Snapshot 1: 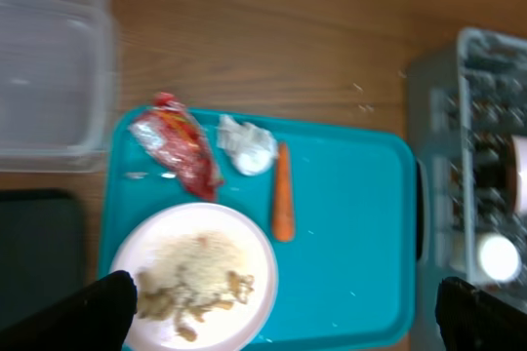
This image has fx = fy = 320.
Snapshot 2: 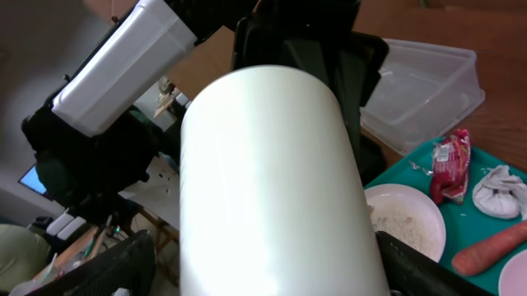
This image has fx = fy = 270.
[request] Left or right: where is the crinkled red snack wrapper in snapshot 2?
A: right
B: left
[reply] A: right
